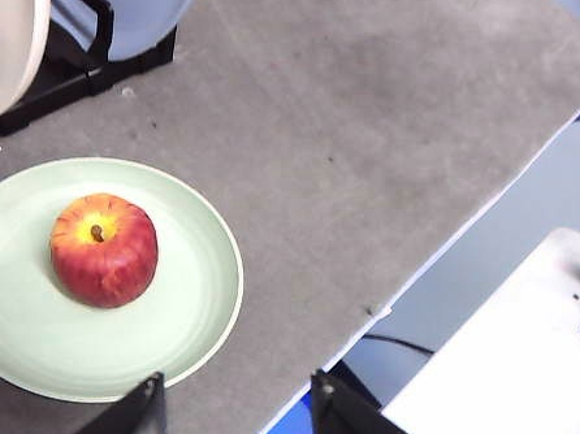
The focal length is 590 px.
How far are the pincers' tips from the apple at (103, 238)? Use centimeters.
25.8 cm

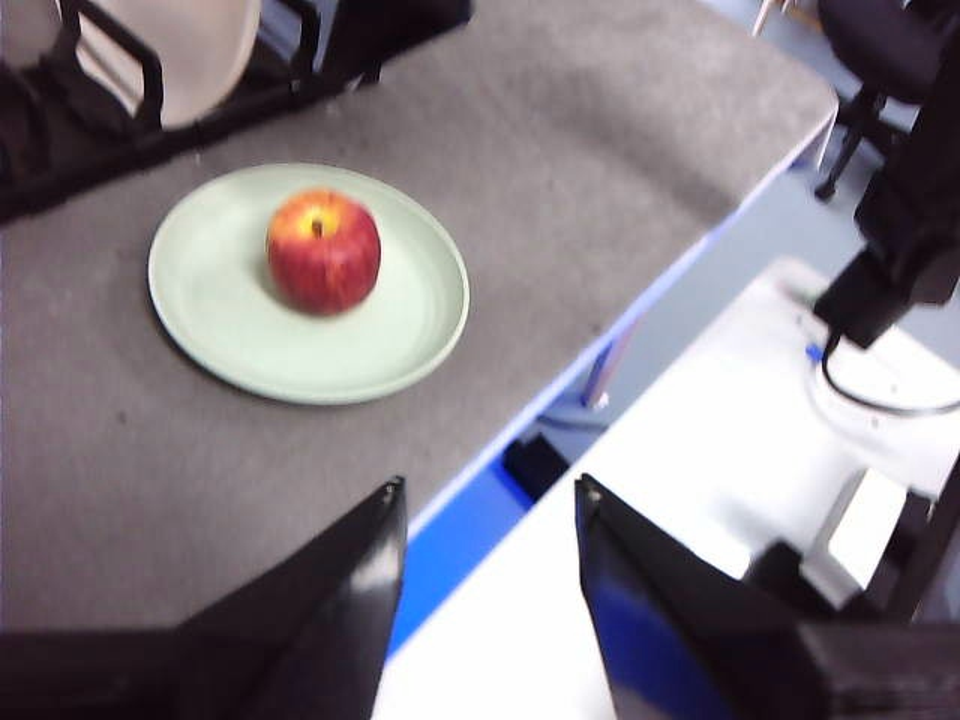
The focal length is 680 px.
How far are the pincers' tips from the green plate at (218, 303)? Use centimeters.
34.8 cm

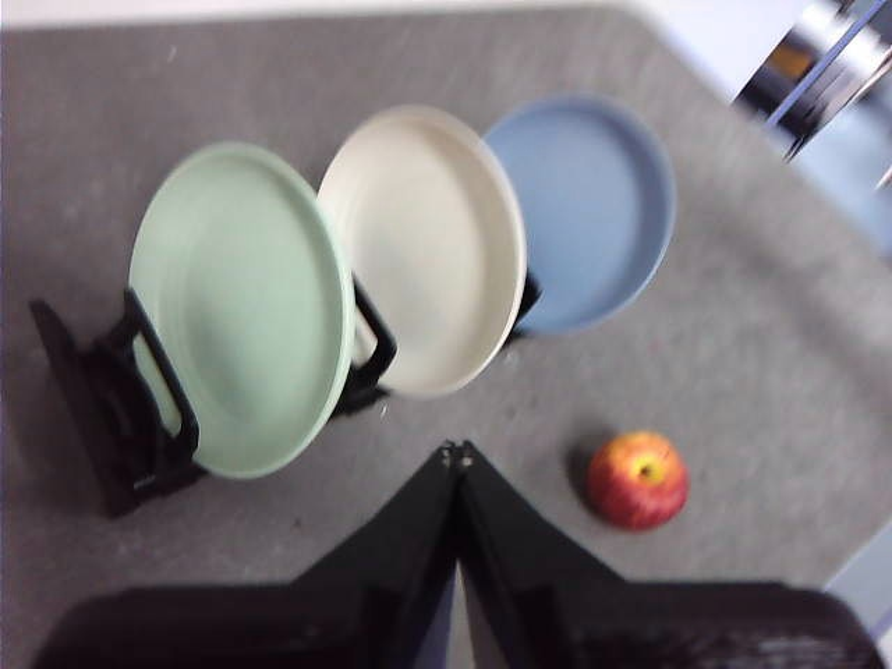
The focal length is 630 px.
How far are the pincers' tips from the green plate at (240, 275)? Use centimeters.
30.7 cm

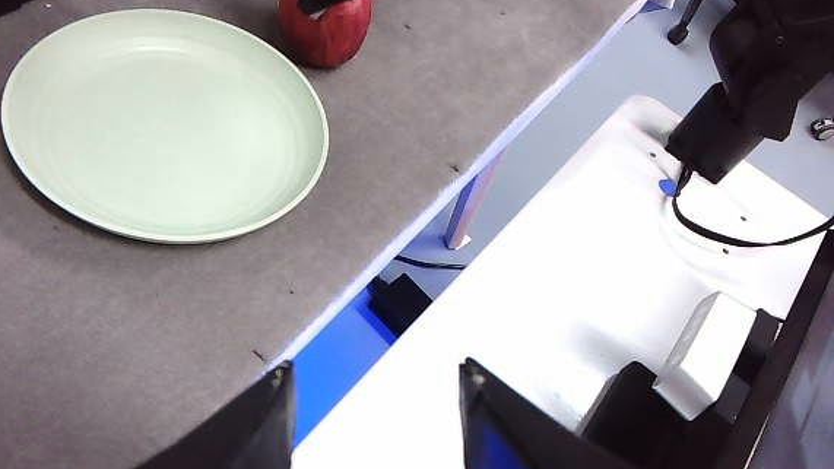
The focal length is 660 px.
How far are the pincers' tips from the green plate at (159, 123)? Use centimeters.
35.7 cm

